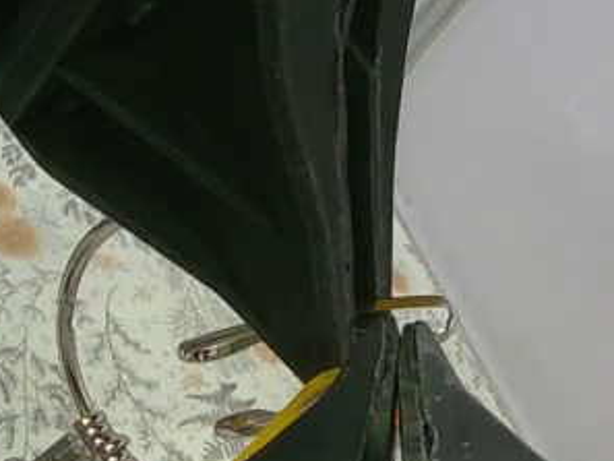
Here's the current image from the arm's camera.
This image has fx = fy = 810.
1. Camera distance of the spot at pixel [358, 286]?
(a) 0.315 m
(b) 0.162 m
b
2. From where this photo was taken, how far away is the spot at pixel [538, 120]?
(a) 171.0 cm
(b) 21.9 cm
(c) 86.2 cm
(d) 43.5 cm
c
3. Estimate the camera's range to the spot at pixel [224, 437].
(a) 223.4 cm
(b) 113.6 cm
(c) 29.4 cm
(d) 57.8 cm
d
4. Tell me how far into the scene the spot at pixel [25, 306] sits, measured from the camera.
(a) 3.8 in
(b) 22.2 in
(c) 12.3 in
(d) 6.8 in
b
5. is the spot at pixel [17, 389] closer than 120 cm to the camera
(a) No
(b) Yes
b
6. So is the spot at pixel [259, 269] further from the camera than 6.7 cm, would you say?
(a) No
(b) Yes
b
